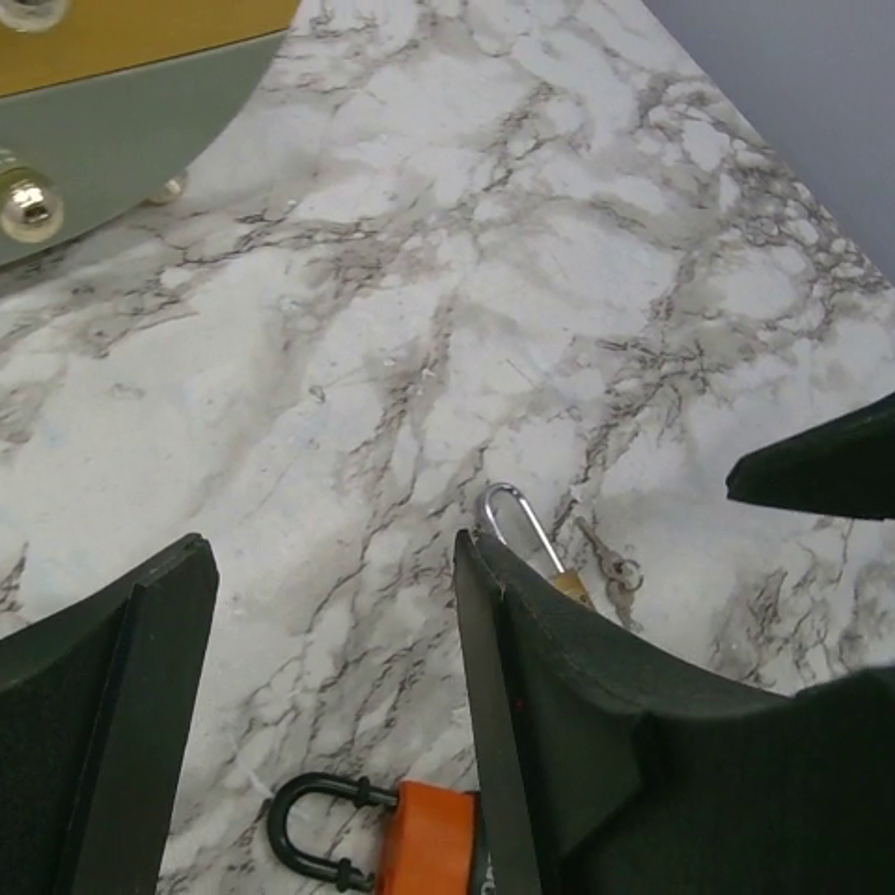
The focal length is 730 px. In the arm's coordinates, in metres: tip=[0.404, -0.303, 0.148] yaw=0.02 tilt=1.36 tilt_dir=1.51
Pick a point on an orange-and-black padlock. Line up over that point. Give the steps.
Orange-and-black padlock: at (433, 843)
Spot straight below the gripper: (217, 667)
Gap right in the picture ≈ 0.072 m
Gap up in the picture ≈ -0.056 m
Picture right, in the arm's axes = (cos(yaw), sin(yaw)) = (cos(0.02), sin(0.02)) = (1.000, 0.020)
Picture up, in the arm's axes = (-sin(yaw), cos(yaw)) = (-0.020, 1.000)
Move = gap right · picture right + gap up · picture up = 0.072 · (1.000, 0.020) + (-0.056) · (-0.020, 1.000) = (0.073, -0.055) m
Goal = tip + move = (0.404, -0.303) + (0.073, -0.055) = (0.477, -0.358) m
Distance to move = √(0.073² + (-0.055)²) = 0.091 m
Lined up to begin with (within 0.02 m)? 0.091 ≥ 0.02, so no
